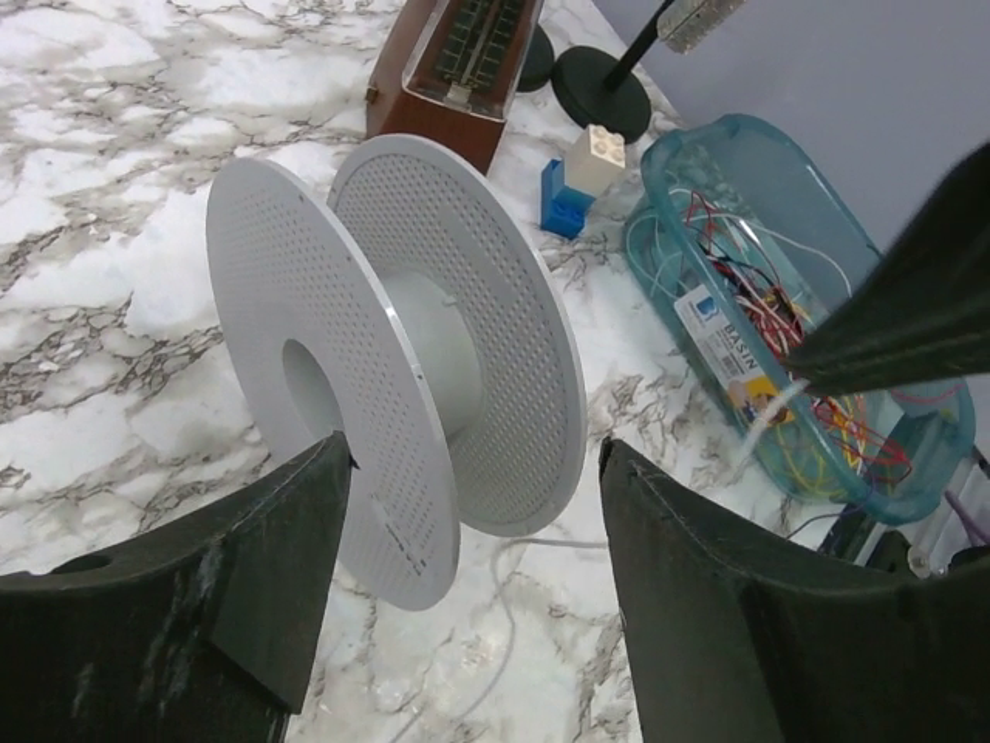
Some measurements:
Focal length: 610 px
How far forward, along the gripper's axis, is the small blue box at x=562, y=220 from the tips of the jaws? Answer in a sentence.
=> The approach depth from the fingertips to the small blue box at x=562, y=220 is about 341 mm.
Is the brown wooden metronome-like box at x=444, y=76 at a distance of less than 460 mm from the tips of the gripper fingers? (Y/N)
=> Y
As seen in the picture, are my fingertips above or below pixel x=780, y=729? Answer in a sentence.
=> The fingertips appear above pixel x=780, y=729 in the picture.
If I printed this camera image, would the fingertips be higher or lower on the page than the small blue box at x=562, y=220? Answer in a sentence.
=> The fingertips are lower in the camera image.
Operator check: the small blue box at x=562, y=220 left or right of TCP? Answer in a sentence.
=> For alignment with the small blue box at x=562, y=220, the direction of travel is right.
